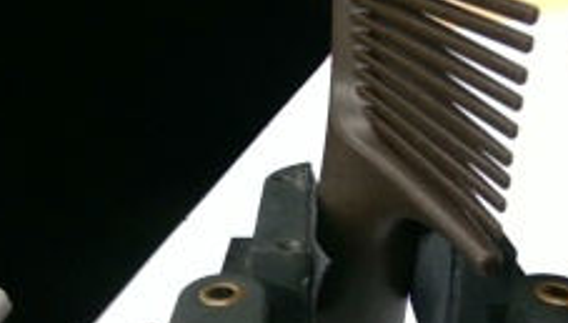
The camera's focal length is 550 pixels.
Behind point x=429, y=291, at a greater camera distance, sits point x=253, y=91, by 129 centimetres.
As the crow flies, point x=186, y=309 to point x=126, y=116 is 118 centimetres.
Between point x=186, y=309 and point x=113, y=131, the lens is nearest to point x=186, y=309.
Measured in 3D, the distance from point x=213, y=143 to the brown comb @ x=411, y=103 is 125 centimetres.
